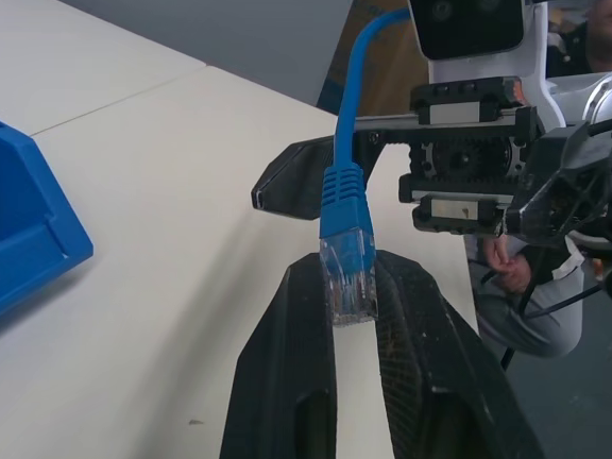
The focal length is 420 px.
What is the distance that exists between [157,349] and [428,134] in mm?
177

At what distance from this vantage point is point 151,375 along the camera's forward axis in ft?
0.71

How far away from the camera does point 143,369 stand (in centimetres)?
21.6

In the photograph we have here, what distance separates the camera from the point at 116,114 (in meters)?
0.41

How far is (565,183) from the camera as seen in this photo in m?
0.13

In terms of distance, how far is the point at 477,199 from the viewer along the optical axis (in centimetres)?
15.7

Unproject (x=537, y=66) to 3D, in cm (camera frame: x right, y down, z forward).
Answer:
(8.7, -6.2, 15.5)

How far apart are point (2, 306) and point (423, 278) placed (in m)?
0.19

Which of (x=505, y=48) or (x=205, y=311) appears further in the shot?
(x=205, y=311)

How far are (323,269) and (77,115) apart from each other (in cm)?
38.3

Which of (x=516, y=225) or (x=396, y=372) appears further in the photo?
(x=516, y=225)

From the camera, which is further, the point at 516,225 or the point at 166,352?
the point at 166,352

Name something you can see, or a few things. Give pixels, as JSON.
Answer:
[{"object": "person", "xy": [526, 279]}, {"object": "blue cable", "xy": [347, 194]}]

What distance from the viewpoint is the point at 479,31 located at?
152mm

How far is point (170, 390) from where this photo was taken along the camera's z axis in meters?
0.21

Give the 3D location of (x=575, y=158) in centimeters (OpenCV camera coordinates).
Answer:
(8.8, -2.3, 13.4)

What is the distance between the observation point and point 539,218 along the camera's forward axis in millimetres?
124

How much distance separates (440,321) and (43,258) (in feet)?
0.66
